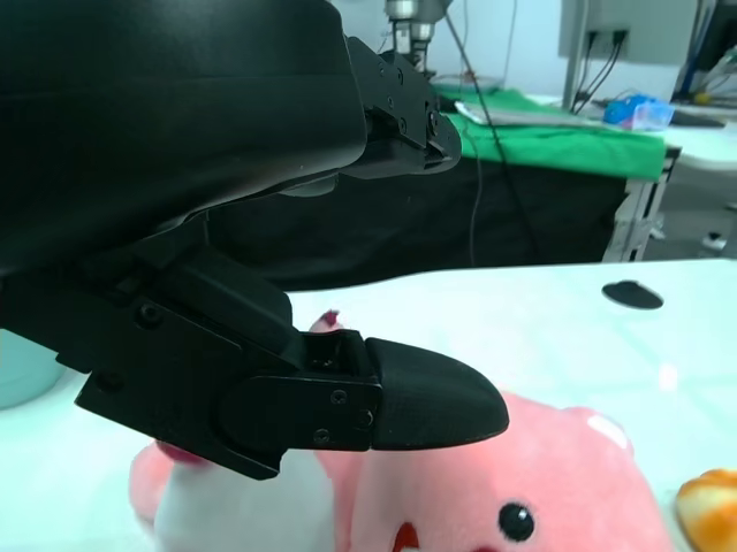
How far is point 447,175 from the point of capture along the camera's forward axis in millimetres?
750

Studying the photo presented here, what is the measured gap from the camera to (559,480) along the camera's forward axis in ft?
0.47

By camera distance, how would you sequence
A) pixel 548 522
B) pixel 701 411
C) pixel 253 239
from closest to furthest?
pixel 548 522 < pixel 701 411 < pixel 253 239

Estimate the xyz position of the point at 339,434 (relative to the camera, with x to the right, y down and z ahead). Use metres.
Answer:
(-0.007, 0.032, 0.093)

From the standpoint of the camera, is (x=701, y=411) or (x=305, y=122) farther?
(x=701, y=411)

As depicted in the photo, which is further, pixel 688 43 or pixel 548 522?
pixel 688 43

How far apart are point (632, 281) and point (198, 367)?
537 millimetres

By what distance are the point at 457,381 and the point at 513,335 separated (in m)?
0.33

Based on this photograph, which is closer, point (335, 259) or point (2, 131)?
point (2, 131)

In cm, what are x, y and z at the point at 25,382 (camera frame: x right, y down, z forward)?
(-23.2, 7.1, 30.1)

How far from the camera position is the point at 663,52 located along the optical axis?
1095 mm

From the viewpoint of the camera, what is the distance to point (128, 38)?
57 mm

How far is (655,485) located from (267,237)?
2.138ft

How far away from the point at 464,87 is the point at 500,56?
0.72 m

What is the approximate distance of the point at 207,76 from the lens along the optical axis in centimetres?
6.2

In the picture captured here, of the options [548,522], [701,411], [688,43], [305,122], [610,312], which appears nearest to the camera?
[305,122]

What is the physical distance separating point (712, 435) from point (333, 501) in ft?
0.92

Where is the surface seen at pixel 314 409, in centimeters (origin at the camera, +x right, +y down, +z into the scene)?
(-1.2, 2.7, 9.1)

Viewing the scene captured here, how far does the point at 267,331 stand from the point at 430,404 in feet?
0.12

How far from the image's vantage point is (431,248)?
80.3 cm

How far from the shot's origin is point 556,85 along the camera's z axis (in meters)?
1.97

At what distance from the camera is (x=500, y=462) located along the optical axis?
145mm

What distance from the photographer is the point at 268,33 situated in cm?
6.9
